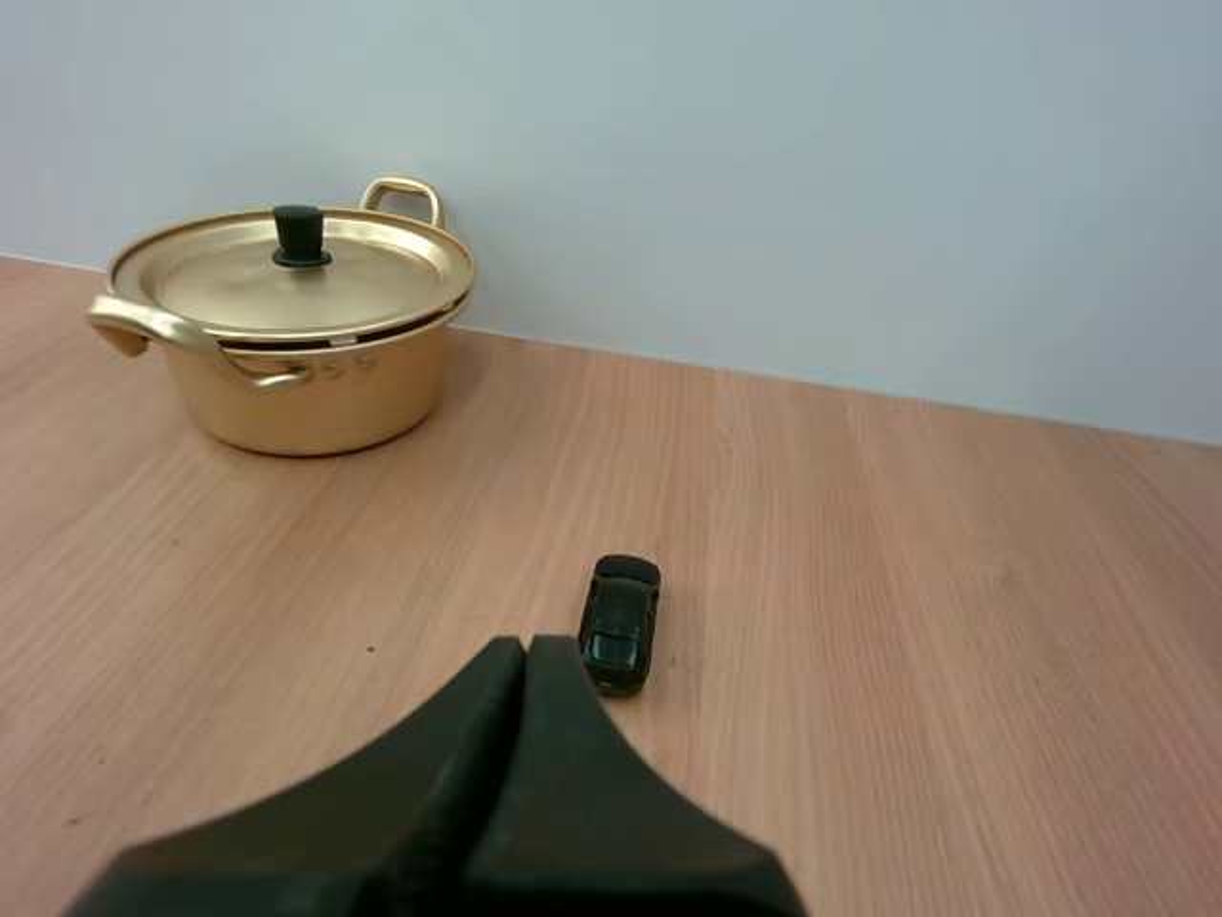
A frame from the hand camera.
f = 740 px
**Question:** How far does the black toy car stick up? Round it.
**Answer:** 0.02 meters

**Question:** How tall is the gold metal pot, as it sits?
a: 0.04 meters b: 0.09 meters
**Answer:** b

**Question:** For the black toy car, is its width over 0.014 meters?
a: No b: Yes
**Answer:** b

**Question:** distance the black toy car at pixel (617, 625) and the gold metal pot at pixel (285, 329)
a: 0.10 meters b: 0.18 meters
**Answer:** b

